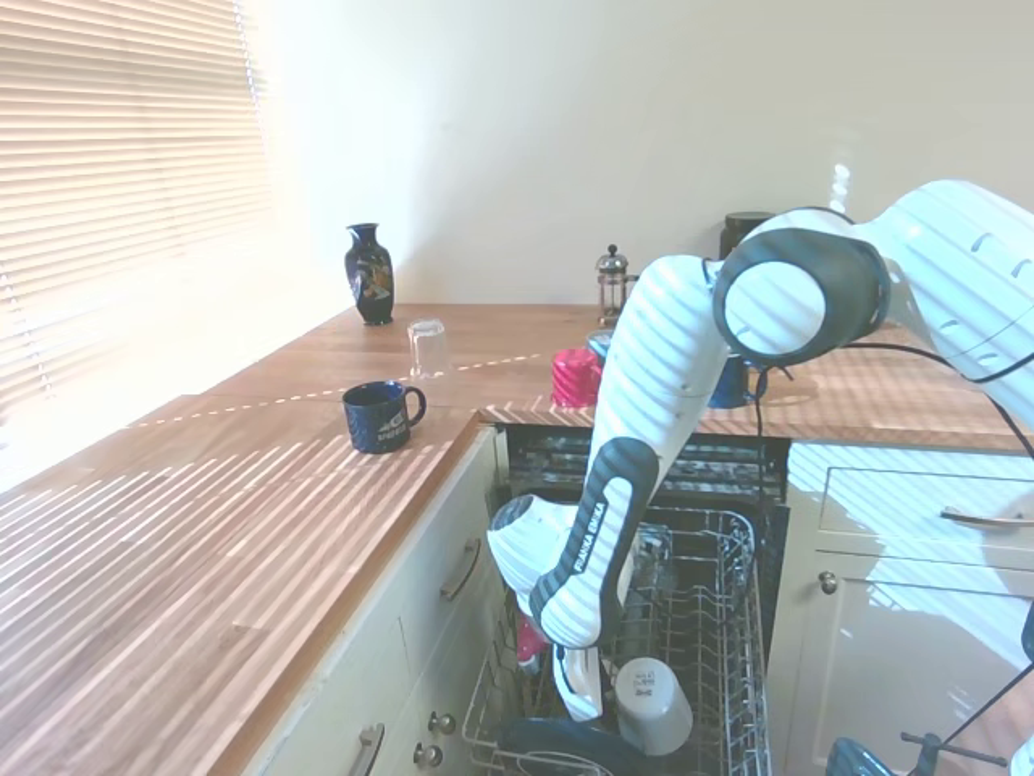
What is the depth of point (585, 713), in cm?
76.5
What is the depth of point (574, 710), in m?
0.77
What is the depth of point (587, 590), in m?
0.66
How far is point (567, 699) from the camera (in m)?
0.76
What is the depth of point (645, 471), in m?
0.61
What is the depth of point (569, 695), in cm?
76.2
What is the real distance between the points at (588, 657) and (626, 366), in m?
0.41
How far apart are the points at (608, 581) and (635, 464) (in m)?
0.13
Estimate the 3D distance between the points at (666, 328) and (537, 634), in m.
0.45
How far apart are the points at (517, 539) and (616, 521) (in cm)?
16.9
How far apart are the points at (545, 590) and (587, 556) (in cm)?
6.8
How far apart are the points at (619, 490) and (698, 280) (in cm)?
21.1
